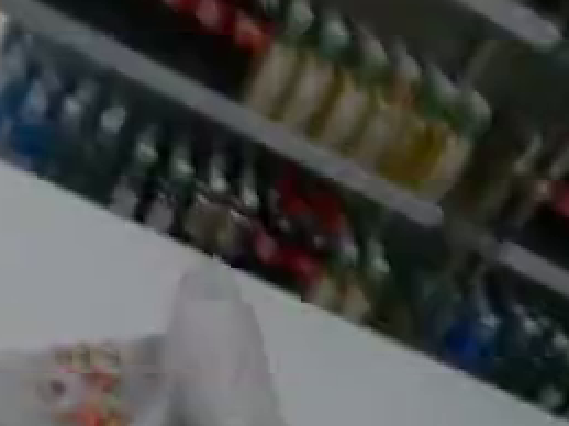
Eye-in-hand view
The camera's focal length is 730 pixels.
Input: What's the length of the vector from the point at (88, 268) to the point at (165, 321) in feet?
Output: about 0.2 feet
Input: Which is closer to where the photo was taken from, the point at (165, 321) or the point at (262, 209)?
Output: the point at (165, 321)
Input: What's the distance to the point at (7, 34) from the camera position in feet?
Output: about 4.6 feet
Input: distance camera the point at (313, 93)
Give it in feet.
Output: about 4.3 feet
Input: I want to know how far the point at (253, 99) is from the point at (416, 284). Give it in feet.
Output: about 1.5 feet
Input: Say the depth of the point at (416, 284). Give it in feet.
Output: about 4.6 feet
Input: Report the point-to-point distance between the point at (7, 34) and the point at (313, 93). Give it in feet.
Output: about 2.0 feet
